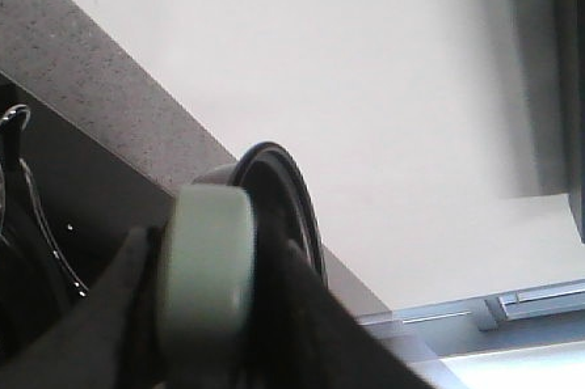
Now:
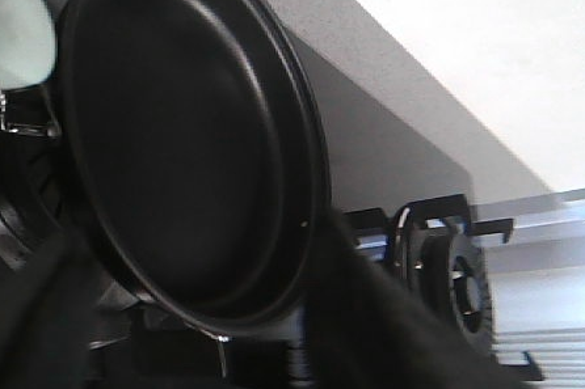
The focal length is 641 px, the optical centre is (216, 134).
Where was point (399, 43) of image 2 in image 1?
hidden
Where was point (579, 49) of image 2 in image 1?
[414, 192]
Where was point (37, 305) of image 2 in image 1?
on the gripper
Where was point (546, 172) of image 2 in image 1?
[383, 292]
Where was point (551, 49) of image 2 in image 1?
[391, 191]
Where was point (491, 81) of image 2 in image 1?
[338, 216]
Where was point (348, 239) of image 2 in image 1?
on the gripper
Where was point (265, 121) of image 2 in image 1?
hidden
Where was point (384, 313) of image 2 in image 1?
on the gripper
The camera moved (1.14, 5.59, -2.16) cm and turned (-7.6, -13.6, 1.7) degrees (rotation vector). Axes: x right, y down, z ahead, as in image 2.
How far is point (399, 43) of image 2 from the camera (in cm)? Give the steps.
In image 1: hidden, so can't triangulate
Estimated depth ≈ 71.7 cm
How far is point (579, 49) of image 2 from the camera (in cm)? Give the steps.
In image 1: (414, 192)
Lens distortion: small
Corrected for the turn = (414, 192) rotated by (7.6, 13.6, -1.7) degrees = (597, 99)
Shift in y = 99 − 49 = 50 px
Pixels from centre = 99 − 134 = -35 px
Depth = (focal length × move down − pixels from centre × move ahead) / shift = (641 × 5.59 − (-35) × (-2.16)) / 50 = (3583.19 − 75.6) / 50 = 3507.59 / 50 = 70.2 cm
